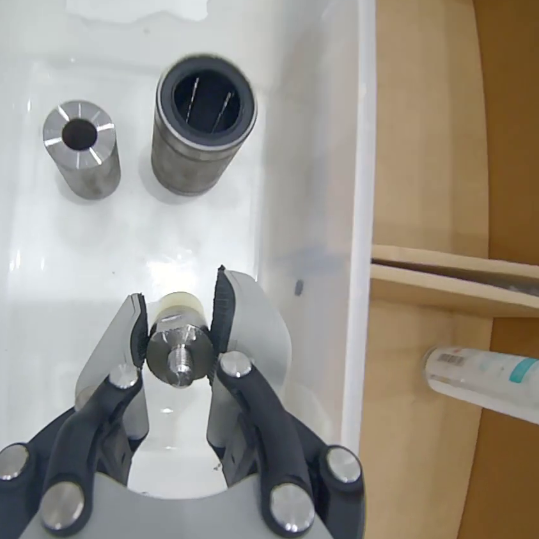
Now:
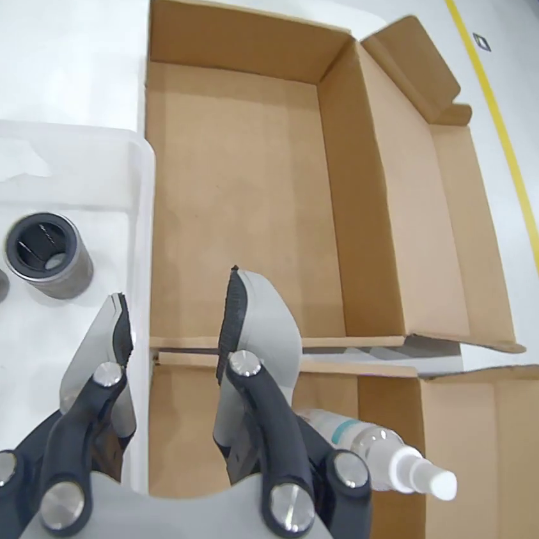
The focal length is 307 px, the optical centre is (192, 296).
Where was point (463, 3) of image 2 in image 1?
out of view
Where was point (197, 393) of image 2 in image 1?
hidden
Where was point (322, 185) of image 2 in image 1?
[477, 93]
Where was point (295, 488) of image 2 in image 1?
on the gripper
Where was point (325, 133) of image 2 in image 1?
[481, 33]
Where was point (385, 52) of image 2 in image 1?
out of view
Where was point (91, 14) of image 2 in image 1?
out of view
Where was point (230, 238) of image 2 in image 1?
[378, 141]
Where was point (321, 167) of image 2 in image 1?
[476, 73]
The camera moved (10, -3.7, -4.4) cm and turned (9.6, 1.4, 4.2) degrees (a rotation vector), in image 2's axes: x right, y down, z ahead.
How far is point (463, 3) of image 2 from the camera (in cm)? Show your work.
Match in image 1: out of view, so can't triangulate
Depth by eye ≈ 158.1 cm
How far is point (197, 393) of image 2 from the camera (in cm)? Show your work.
Match in image 1: hidden, so can't triangulate
Depth by eye ≈ 27.2 cm
